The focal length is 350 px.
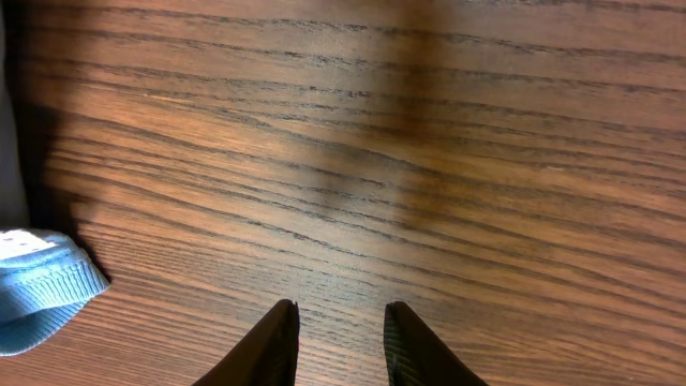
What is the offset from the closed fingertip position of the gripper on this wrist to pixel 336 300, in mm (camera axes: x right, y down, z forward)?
(-1, 6, 36)

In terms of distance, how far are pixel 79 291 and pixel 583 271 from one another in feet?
0.590

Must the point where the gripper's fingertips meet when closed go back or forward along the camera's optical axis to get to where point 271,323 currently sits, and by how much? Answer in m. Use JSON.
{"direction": "back", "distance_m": 0.018}

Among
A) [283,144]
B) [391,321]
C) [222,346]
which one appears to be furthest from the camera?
[222,346]

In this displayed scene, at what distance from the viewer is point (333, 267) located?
12.4cm

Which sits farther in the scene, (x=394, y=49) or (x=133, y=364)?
(x=133, y=364)

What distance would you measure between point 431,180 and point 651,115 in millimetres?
58

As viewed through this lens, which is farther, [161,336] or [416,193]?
[161,336]

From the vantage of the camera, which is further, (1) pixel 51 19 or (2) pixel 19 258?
(2) pixel 19 258

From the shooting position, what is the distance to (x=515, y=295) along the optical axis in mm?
120

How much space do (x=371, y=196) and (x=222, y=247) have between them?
0.058 metres

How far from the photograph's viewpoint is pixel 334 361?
5.76 inches

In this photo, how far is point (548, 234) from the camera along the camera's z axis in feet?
0.356

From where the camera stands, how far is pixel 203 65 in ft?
0.323

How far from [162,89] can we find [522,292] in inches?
5.27

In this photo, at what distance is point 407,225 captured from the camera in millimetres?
113

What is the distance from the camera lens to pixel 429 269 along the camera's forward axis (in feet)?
0.393

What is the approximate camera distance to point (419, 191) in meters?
0.107

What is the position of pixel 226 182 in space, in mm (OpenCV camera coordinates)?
(-37, -3, 114)

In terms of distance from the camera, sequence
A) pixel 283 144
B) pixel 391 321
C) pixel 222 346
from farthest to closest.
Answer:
pixel 222 346, pixel 283 144, pixel 391 321

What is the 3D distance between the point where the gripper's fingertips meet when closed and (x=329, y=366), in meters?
0.066

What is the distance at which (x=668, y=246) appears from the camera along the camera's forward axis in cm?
10.5

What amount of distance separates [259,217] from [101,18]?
0.073m

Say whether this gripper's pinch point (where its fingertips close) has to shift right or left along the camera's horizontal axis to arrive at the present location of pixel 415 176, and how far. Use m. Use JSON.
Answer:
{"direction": "right", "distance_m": 0.023}

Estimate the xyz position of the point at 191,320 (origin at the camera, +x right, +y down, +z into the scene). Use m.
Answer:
(-0.063, 0.054, 0.145)

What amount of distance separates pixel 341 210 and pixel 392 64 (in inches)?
1.86

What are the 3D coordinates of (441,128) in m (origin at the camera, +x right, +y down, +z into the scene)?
(0.029, -0.018, 0.098)
